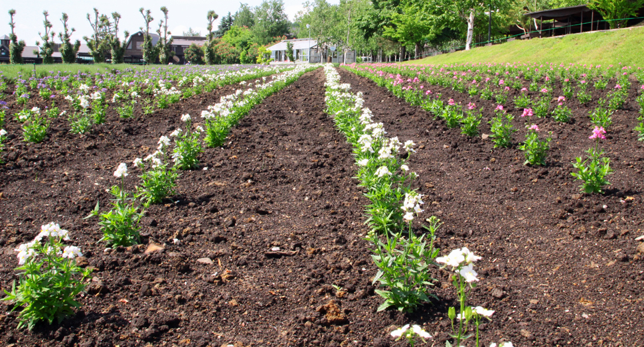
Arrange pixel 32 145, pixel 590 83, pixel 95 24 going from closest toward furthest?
pixel 32 145, pixel 590 83, pixel 95 24

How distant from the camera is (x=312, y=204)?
456 centimetres

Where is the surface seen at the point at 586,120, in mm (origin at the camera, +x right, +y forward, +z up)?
(4954, 7773, 995)

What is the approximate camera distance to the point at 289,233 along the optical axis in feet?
12.6

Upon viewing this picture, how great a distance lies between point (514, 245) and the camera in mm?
3602

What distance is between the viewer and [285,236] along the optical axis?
3779mm

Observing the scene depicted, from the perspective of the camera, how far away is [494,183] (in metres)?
5.07

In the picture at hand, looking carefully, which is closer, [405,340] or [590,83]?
[405,340]

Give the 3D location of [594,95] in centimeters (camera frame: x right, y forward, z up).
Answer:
(629, 959, 179)

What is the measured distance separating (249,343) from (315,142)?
5102 mm

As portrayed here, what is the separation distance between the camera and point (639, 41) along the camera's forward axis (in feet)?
65.0

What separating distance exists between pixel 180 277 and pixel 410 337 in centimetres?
203

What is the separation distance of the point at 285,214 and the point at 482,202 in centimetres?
216

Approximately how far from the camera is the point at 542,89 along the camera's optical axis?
792cm

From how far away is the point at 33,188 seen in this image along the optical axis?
4.97 metres

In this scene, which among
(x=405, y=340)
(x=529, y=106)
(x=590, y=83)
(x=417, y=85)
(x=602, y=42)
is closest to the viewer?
(x=405, y=340)

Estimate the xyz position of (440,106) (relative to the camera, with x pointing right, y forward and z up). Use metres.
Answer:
(2.38, 8.35, 1.35)

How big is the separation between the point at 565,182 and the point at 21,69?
68.0 feet

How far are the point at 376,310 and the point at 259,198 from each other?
92.0 inches

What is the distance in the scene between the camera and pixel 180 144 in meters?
5.43

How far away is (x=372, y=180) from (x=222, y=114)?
3.80 metres

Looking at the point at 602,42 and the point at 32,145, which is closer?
the point at 32,145

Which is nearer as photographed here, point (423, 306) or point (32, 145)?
point (423, 306)
